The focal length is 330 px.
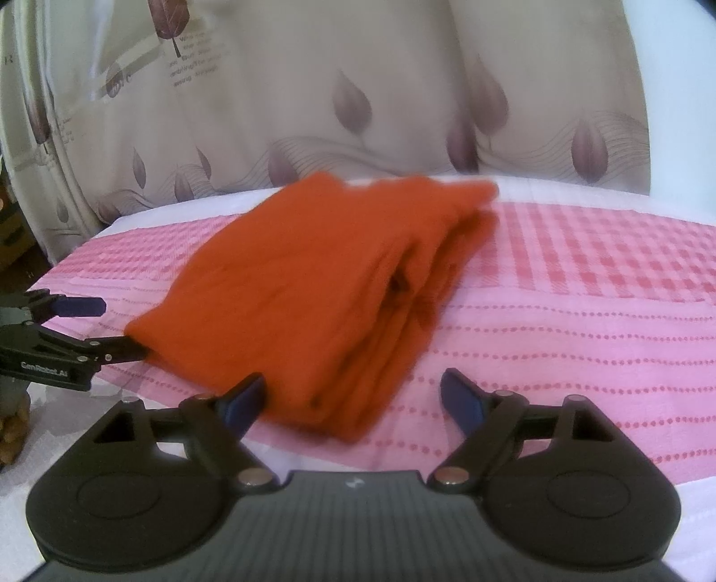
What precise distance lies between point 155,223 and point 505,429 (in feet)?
1.865

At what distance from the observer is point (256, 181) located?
470mm

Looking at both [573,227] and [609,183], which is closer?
[573,227]

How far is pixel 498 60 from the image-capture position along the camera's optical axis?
23.8 centimetres

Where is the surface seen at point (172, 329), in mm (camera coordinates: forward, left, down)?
(172, 110, 10)

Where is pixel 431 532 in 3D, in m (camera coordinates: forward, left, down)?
(0.043, -0.011, 0.035)

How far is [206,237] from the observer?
0.340 meters

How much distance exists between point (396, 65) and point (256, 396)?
38.4 centimetres

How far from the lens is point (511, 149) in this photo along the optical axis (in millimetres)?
301

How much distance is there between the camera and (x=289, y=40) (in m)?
0.319

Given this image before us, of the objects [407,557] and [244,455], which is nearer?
[407,557]

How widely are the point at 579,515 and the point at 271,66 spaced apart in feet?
1.661

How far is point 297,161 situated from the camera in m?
0.431

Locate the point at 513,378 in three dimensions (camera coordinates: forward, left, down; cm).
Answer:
(14.3, -7.2, 3.2)

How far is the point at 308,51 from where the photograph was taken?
0.325m

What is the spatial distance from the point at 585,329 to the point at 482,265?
86 millimetres

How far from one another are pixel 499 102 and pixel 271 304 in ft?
0.980

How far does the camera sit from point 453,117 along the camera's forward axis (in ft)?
1.081

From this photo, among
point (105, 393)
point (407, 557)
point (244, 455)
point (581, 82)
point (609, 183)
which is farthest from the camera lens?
point (609, 183)

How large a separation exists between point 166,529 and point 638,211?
0.423 metres

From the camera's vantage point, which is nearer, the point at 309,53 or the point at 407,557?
the point at 407,557

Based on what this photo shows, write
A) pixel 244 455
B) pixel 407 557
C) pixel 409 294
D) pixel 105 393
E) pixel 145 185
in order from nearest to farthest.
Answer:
pixel 407 557, pixel 244 455, pixel 409 294, pixel 105 393, pixel 145 185

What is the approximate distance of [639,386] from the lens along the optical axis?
12.0 cm
